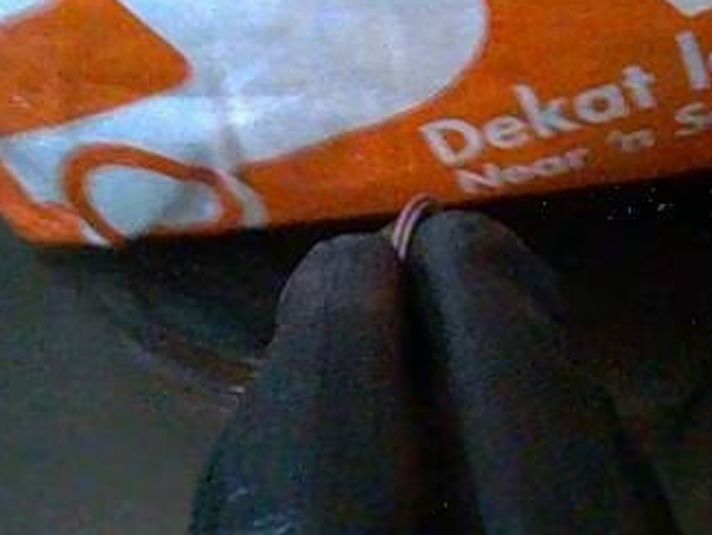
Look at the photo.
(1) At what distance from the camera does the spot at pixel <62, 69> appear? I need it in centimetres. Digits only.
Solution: 21.8
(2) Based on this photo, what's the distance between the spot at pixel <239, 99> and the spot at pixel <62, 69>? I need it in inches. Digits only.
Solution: 1.8
